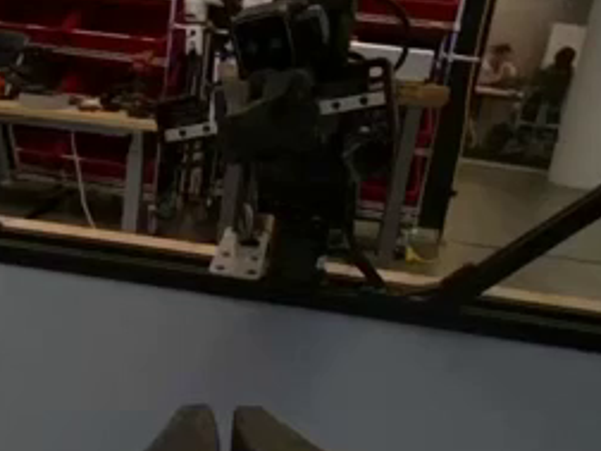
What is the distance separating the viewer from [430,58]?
115.13 inches

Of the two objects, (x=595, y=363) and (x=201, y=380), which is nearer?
(x=201, y=380)

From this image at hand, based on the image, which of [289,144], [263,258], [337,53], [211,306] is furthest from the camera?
[263,258]

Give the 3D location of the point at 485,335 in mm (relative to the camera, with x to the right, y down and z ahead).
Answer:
(170, 105, 761)

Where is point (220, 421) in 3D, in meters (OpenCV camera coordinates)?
(-0.053, 0.129, 0.500)

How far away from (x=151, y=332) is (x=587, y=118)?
18.461ft

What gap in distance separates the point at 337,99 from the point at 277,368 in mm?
209

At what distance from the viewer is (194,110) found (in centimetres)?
62.0

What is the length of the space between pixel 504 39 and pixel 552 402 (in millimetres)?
5403

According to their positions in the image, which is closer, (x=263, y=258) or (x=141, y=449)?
(x=141, y=449)

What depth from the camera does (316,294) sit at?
2.525 ft

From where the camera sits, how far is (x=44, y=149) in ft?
11.448

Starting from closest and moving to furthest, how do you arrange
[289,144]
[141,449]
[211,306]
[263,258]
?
[141,449], [289,144], [211,306], [263,258]

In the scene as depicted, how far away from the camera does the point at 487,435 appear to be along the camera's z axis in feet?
1.811

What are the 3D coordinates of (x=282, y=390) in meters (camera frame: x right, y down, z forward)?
(-0.014, 0.122, 0.569)

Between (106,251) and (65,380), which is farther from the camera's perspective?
(106,251)

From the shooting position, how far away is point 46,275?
0.732 m

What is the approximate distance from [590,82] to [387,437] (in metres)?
5.674

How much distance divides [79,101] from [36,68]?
41.2 centimetres

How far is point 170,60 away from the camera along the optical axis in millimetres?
3430

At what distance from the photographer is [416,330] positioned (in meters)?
0.744

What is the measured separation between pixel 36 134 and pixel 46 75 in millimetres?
281

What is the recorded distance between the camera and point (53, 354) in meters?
0.561
